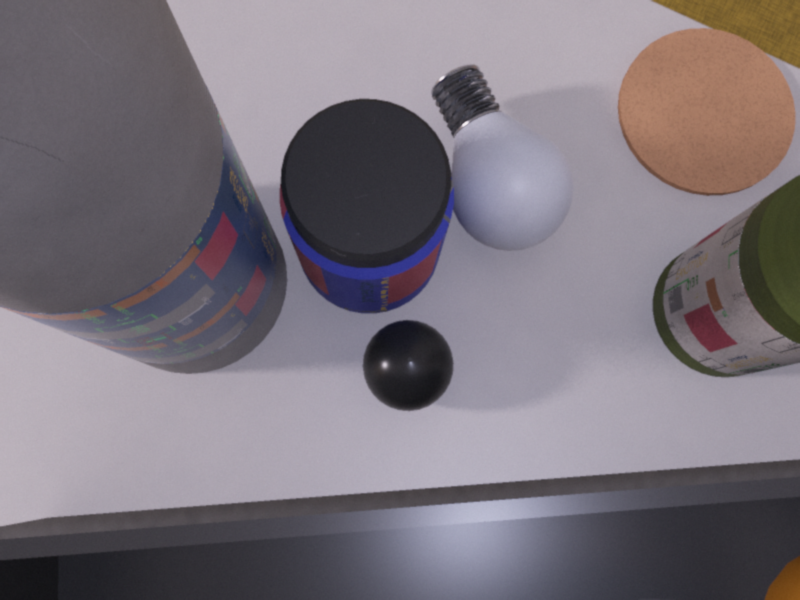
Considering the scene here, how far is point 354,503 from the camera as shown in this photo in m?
0.28

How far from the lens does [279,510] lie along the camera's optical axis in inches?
10.55

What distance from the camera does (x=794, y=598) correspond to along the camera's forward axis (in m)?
0.24

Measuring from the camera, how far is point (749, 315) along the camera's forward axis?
0.937 feet

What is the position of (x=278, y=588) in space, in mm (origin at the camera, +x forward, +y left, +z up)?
(340, 53, -125)

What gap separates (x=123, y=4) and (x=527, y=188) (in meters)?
0.21

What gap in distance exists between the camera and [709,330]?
1.050 ft

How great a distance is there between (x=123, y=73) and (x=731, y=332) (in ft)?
0.82

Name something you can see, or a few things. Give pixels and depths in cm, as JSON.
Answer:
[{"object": "bulb", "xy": [500, 167], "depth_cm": 32.7}, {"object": "coaster", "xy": [706, 111], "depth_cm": 38.8}]

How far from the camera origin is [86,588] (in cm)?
33.8

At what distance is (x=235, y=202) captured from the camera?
238mm

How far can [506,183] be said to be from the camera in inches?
12.82

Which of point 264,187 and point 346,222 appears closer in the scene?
point 346,222

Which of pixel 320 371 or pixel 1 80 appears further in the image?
pixel 320 371

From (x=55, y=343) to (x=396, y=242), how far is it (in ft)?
0.60

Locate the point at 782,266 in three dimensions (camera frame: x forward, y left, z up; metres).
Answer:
(0.261, -0.127, 0.011)

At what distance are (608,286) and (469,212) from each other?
0.08m

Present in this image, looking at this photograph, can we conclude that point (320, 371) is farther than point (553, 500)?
Yes
